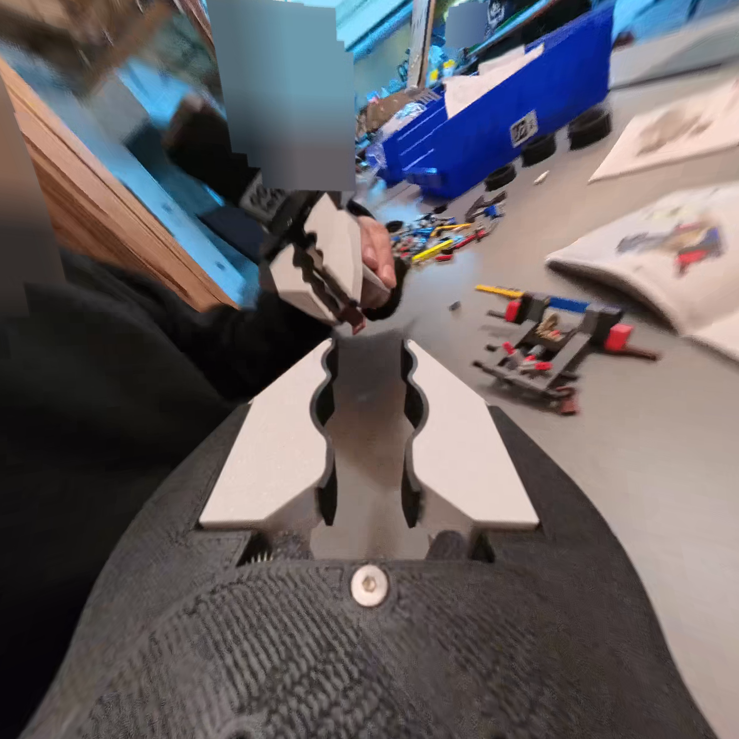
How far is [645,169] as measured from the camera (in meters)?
0.29

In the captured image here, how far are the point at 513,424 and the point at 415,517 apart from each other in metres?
0.04

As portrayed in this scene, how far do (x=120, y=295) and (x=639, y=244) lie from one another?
1.471 ft

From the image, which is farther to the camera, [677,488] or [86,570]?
[86,570]

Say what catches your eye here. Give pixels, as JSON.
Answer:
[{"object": "grey table", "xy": [599, 500]}]

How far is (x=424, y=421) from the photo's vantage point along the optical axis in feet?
0.29

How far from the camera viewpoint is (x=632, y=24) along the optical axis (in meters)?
3.52

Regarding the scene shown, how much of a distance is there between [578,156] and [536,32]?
3.46 m

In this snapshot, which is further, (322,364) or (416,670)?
(322,364)

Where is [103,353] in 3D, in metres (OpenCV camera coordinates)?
(-0.215, -0.013, 0.251)

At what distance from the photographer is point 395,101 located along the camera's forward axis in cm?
149.6

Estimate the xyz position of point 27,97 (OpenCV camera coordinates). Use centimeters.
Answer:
(-71.7, -57.0, 65.1)

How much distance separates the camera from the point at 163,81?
14.618ft

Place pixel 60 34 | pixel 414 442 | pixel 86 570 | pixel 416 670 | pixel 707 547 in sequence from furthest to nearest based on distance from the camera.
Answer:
pixel 60 34
pixel 86 570
pixel 707 547
pixel 414 442
pixel 416 670

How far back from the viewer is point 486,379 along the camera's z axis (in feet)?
0.71

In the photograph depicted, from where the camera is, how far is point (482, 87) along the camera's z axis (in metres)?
0.58

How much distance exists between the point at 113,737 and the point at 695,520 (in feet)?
0.56

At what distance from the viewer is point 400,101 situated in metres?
1.49
